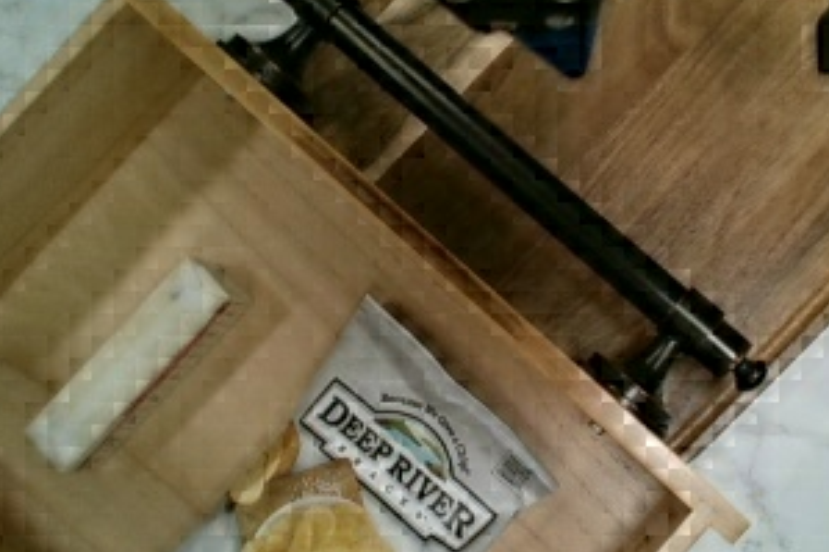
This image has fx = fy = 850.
Does the small pale block fit in 0.01 m of space side to side? -> no
Report the longest visible dimension of the small pale block. -> Looks like 0.114 m.
Depth-wise, which is further back, the black bar handle or the dark wooden tray? -> The dark wooden tray is the farther one.
The black bar handle located at (519, 190) from the small pale block located at (131, 367), distance? -> About 0.207 m, straight-line.
